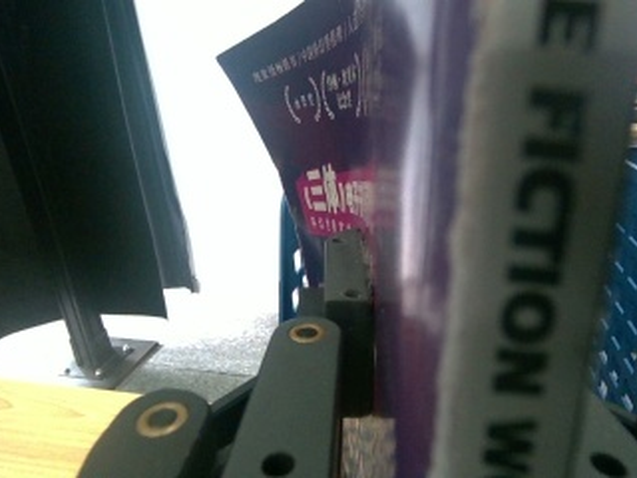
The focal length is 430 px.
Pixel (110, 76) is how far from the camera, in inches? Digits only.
50.0

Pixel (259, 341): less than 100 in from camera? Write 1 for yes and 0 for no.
1

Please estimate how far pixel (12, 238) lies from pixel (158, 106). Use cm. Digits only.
70.4

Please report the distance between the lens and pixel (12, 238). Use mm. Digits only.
1378

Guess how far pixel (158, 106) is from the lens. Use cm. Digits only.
174.0

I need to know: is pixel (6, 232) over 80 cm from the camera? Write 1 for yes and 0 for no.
1

